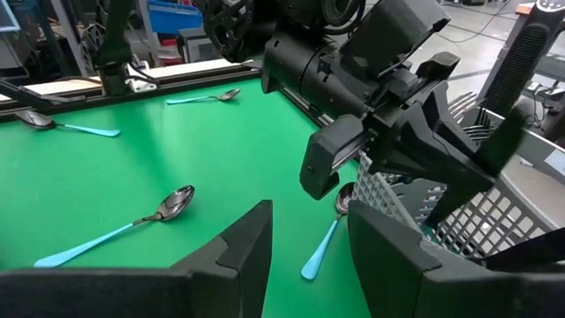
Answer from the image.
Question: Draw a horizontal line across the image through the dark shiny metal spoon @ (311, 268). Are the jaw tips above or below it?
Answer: Above.

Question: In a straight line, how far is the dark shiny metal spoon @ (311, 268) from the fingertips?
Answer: Approximately 10.5 inches.

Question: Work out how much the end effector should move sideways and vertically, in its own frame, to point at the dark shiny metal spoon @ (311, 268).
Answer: 0.9 inches right; 7.5 inches down.

